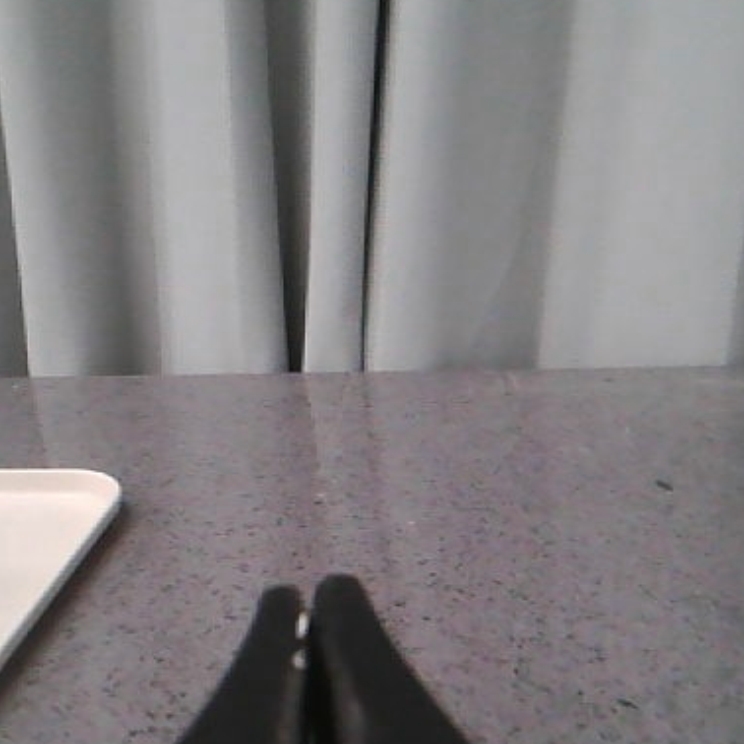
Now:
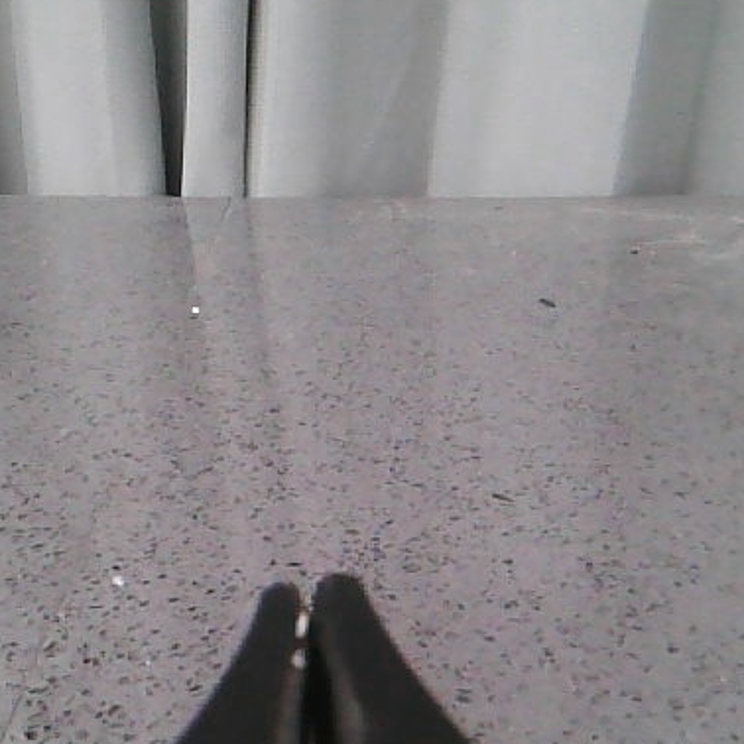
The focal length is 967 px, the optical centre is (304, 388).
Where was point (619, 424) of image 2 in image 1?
[743, 623]
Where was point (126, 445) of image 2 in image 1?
hidden
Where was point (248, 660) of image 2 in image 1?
on the gripper
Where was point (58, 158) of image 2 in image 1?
[190, 340]
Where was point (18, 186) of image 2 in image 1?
[155, 364]
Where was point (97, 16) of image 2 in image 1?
[228, 217]
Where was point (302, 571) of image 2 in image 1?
out of view
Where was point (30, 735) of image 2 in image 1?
out of view
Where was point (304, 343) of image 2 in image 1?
[424, 530]
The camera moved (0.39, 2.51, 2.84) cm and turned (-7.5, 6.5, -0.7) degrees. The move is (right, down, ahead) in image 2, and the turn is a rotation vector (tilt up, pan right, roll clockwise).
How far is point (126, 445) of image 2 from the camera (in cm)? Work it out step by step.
Same point in image 1: hidden, so can't triangulate
Depth ≈ 33.0 cm
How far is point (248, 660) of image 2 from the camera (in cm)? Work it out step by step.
Same point in image 1: it moves with the camera, so can't triangulate
Depth ≈ 9.3 cm
